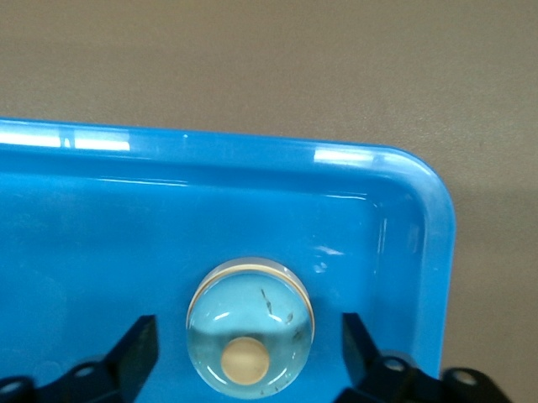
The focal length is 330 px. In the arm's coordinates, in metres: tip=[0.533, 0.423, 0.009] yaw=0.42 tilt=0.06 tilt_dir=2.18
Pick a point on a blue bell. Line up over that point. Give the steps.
Blue bell: pixel (251, 324)
Going straight down, the gripper lands at: (249, 321)
Gap right in the image ≈ 0.003 m
Gap up in the image ≈ 0.011 m
Image right, in the arm's axes = (cos(yaw), sin(yaw)) = (cos(0.42), sin(0.42)) = (0.913, 0.408)
Image up, in the arm's axes = (-sin(yaw), cos(yaw)) = (-0.408, 0.913)
Move = gap right * image right + gap up * image up = 0.003 * (0.913, 0.408) + 0.011 * (-0.408, 0.913) = (-0.002, 0.011) m
New position = tip + move = (0.533, 0.423) + (-0.002, 0.011) = (0.531, 0.434) m
Distance to move = sqrt((-0.002)^2 + 0.011^2) = 0.011 m
Lined up before the move (within 0.02 m)? 0.011 < 0.02, so yes
